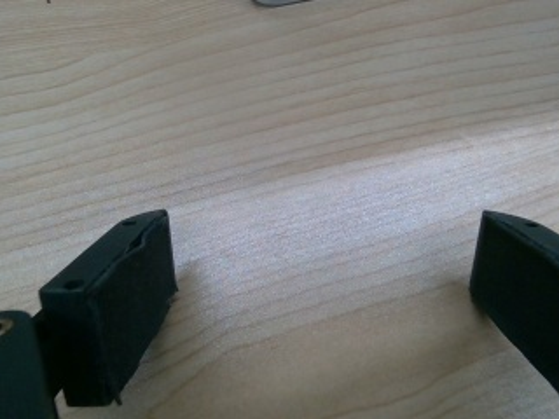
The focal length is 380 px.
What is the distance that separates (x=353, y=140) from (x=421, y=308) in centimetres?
5.7

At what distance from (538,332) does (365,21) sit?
13.2cm

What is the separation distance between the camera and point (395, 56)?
0.144m

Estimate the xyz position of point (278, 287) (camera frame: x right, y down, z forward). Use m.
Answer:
(0.000, 0.021, 0.103)

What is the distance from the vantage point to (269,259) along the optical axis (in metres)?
0.107

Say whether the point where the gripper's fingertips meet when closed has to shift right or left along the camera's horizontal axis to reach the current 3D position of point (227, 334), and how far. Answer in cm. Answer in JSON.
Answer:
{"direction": "left", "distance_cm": 2.4}

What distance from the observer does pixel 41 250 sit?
4.30 inches

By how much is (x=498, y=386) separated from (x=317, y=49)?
12.5 centimetres

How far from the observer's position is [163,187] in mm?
118

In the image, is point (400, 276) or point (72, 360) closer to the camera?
point (72, 360)

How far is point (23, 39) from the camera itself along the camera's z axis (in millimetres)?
152

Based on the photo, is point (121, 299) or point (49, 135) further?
point (49, 135)

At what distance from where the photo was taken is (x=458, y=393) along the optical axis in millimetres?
90

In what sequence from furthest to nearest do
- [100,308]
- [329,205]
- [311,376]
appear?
[329,205], [311,376], [100,308]

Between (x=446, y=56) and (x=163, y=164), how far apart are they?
11.3 cm

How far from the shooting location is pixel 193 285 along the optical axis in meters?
0.104

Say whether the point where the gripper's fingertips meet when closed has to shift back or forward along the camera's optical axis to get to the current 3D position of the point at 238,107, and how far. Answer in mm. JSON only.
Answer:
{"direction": "forward", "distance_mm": 20}

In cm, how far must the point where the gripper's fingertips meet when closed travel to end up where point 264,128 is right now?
4.2

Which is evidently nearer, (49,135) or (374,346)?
(374,346)

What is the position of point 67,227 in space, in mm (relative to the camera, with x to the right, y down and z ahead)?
(-63, 5, 113)

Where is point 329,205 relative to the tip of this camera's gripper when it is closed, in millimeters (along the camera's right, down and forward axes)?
(4, -9, 1)

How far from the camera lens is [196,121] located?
13.1cm

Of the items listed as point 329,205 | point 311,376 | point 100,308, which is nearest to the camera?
point 100,308

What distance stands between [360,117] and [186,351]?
0.092 m

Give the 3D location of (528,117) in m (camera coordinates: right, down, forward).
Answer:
(0.086, -0.032, 0.129)

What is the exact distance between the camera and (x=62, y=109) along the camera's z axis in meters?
0.134

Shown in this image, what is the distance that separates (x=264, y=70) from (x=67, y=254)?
3.60 inches
